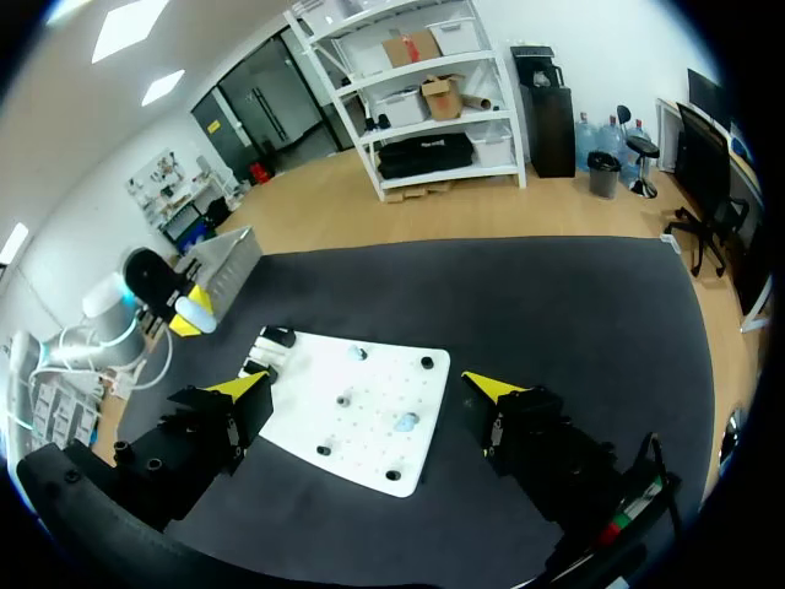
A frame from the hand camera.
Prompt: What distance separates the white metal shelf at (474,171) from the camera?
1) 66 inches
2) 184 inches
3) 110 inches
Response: 1

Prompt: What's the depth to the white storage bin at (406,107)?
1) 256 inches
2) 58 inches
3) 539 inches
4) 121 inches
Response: 2

